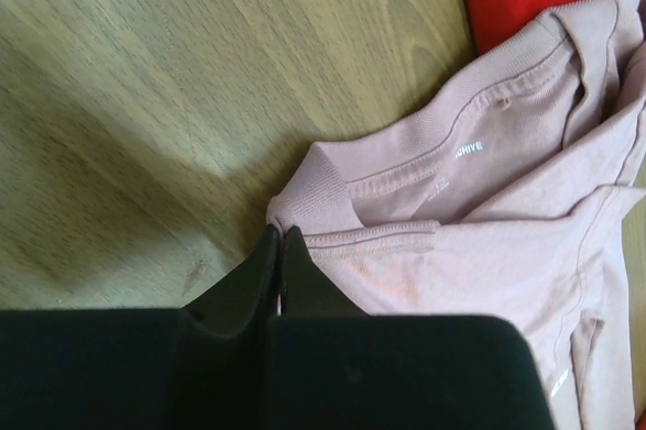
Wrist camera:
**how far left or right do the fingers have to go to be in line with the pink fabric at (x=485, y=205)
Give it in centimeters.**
right by 9.9 cm

